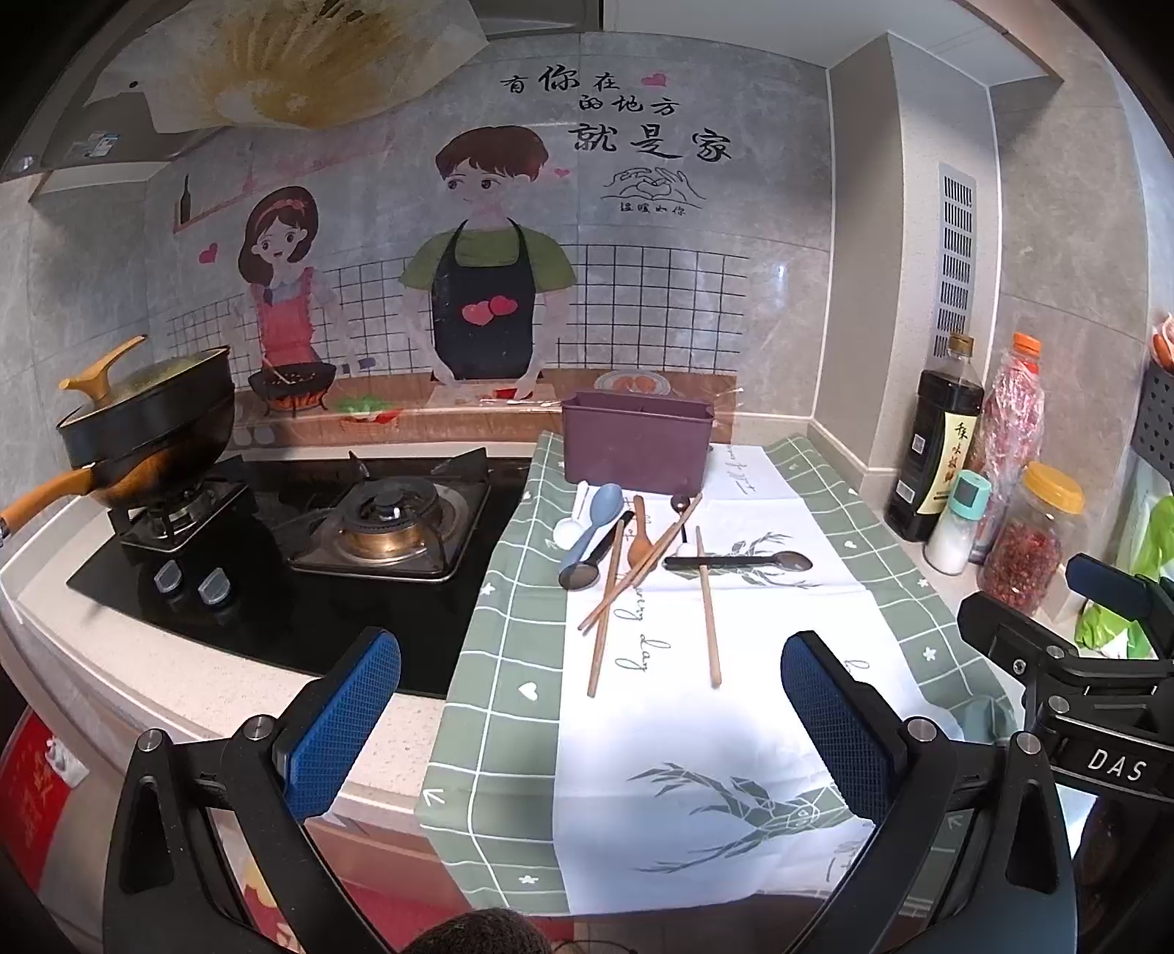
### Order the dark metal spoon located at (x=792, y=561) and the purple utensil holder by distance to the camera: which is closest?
Depth-wise, of the dark metal spoon located at (x=792, y=561) and the purple utensil holder, the nearer is the dark metal spoon.

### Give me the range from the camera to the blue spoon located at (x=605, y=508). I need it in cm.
The distance between the lens and the blue spoon located at (x=605, y=508) is 52.5 cm.

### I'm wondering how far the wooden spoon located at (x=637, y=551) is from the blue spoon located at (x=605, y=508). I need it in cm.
The estimated distance from the wooden spoon located at (x=637, y=551) to the blue spoon located at (x=605, y=508) is 8.4 cm.

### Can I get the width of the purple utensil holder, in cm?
The purple utensil holder has a width of 17.9 cm.

